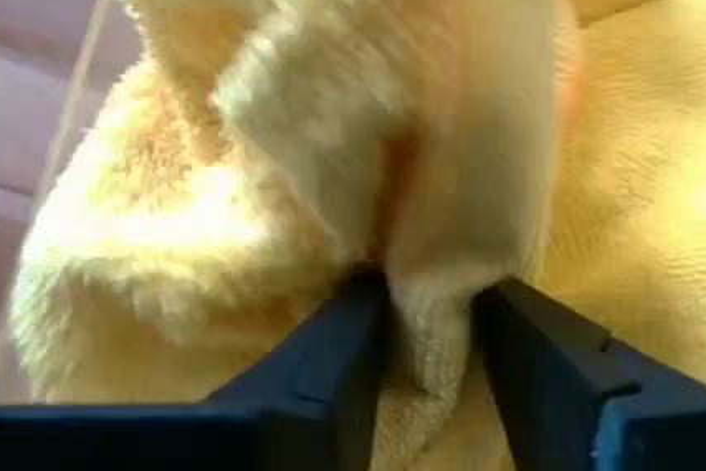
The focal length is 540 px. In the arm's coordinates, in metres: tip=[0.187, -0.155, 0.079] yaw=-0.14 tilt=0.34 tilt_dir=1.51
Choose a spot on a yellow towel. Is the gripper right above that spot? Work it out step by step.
Yellow towel: at (427, 256)
Spot straight below the gripper: (439, 293)
Error right in the picture: about -0.003 m
Error up in the picture: about 0.009 m
Picture right, in the arm's axes = (cos(yaw), sin(yaw)) = (cos(-0.14), sin(-0.14)) = (0.990, -0.140)
Picture up, in the arm's axes = (-sin(yaw), cos(yaw)) = (0.140, 0.990)
Move = error right * picture right + error up * picture up = -0.003 * (0.990, -0.140) + 0.009 * (0.140, 0.990) = (-0.002, 0.009) m
Target = tip + move = (0.187, -0.155) + (-0.002, 0.009) = (0.185, -0.146) m
Length of the move = sqrt((-0.002)^2 + 0.009^2) = 0.009 m
Lined up (within 0.02 m)? 0.009 < 0.02, so yes
